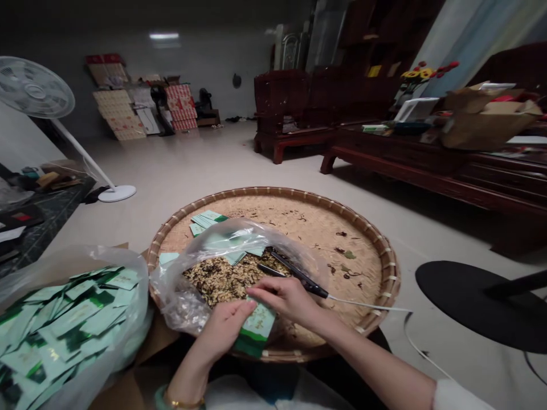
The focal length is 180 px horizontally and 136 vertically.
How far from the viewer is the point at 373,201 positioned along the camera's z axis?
1.745 metres

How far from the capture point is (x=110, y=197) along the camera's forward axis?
1446 mm

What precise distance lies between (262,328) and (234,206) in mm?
560

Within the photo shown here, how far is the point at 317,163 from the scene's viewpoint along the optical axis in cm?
223.9

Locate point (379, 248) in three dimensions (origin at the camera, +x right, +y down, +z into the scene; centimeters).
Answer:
(27.3, 15.7, 56.5)

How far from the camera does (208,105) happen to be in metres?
4.472

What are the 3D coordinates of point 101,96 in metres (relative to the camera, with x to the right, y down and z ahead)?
(-3.381, -2.872, 2.798)

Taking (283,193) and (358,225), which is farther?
(283,193)

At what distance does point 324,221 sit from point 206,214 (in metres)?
0.457

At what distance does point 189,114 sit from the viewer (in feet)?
13.361

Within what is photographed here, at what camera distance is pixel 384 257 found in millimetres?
538

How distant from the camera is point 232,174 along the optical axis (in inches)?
74.41

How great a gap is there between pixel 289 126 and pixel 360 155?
2.988 ft

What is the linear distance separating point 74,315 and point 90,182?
224.4cm

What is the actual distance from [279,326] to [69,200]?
217.9cm

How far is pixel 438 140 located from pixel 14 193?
336.2 centimetres

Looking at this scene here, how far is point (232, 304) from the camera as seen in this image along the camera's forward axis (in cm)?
28.9

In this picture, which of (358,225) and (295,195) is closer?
(358,225)

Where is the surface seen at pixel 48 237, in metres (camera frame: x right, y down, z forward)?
(-1.683, 0.333, 0.971)

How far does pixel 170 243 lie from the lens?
57.0 centimetres
